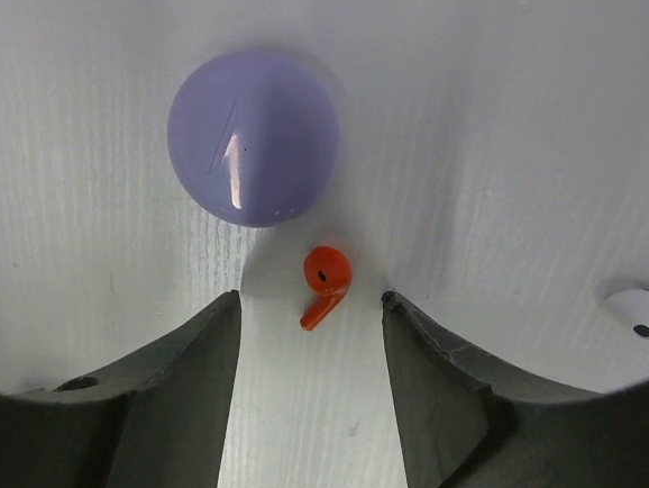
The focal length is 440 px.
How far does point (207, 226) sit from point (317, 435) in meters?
0.097

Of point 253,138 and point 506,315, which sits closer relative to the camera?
point 253,138

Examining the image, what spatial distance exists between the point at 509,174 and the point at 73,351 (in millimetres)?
175

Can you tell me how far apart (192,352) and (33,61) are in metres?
0.111

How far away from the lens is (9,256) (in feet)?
0.527

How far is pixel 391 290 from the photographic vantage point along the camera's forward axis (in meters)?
0.149

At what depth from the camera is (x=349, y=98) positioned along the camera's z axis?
13.0 cm

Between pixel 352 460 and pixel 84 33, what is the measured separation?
0.182 metres

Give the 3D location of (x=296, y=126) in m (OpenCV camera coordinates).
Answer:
(-0.007, -0.031, 0.115)

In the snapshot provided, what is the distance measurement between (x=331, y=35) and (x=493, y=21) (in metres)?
0.044

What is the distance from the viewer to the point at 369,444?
0.177 metres

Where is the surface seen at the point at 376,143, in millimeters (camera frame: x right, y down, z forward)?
(16, -30, 134)

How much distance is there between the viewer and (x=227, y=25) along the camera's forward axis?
0.126 meters

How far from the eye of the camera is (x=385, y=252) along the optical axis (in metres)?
0.146

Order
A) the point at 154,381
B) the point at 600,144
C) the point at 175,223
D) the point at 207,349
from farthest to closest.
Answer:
the point at 175,223
the point at 600,144
the point at 207,349
the point at 154,381

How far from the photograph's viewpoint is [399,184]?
0.138 meters

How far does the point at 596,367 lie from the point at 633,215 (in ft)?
0.183

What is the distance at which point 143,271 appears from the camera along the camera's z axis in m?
0.157

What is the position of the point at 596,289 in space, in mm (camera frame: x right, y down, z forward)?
(89, 15, 144)

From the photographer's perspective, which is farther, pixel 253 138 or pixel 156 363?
pixel 253 138

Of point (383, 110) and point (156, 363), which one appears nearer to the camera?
point (156, 363)

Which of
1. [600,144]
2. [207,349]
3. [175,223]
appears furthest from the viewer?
[175,223]

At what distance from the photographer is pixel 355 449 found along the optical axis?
178 millimetres
